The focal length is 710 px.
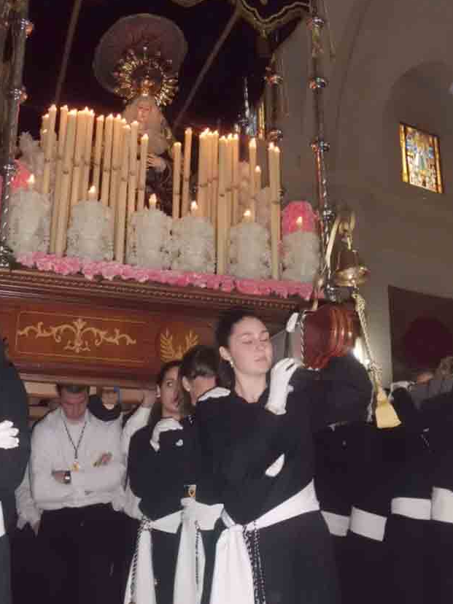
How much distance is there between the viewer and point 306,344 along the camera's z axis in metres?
3.07

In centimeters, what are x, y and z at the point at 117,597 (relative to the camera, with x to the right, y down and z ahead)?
(-96, 258, 626)

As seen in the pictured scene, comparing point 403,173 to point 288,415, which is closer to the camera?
point 288,415

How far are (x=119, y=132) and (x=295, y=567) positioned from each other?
243 centimetres

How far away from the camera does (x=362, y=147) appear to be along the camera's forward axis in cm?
1125

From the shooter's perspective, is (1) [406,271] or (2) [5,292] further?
(1) [406,271]

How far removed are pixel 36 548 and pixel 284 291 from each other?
7.44 ft

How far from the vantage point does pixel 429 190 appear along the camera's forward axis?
1237 centimetres

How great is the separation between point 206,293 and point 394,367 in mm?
8006

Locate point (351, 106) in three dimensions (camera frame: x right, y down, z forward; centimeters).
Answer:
(191, -301, 1075)

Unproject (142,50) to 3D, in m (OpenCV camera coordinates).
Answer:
(-0.73, -2.20, 6.08)

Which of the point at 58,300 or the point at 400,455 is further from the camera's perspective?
the point at 400,455

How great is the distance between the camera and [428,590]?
142 inches

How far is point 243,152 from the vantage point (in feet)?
20.5

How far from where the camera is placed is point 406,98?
12702 millimetres

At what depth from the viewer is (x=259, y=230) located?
3757 mm

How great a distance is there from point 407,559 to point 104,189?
2516 mm

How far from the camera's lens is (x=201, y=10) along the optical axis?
19.1 ft

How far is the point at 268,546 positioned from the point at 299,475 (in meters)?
0.29

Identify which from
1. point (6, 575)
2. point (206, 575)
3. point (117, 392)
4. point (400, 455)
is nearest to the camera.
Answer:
point (6, 575)

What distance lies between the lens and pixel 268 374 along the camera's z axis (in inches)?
123

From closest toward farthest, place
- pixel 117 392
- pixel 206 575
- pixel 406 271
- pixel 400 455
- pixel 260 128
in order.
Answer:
1. pixel 206 575
2. pixel 400 455
3. pixel 117 392
4. pixel 260 128
5. pixel 406 271

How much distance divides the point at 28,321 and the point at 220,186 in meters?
1.37
